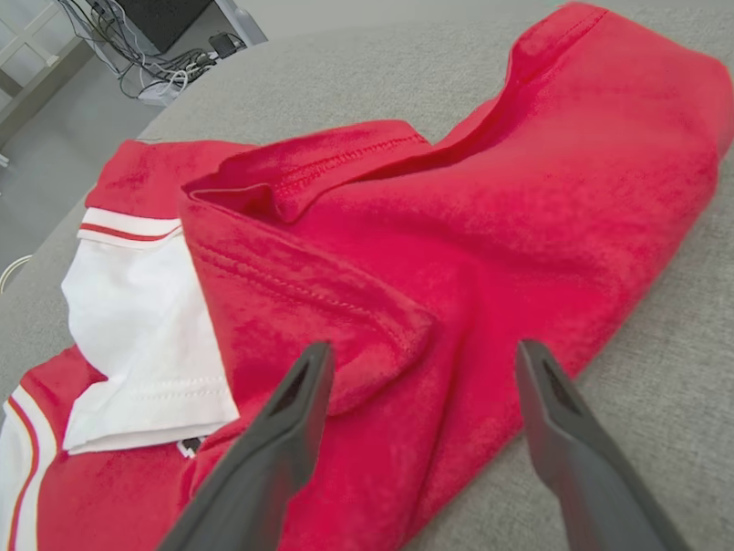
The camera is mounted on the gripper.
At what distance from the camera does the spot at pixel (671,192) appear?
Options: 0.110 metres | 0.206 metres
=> 0.110 metres
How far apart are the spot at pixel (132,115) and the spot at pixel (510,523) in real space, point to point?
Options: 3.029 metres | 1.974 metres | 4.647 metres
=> 1.974 metres
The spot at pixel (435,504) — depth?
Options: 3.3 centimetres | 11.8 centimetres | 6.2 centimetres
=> 11.8 centimetres
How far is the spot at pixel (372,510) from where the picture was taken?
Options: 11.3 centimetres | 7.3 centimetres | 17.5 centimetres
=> 11.3 centimetres
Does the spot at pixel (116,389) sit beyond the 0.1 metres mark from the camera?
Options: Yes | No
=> Yes
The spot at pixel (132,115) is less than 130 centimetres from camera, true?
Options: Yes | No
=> No
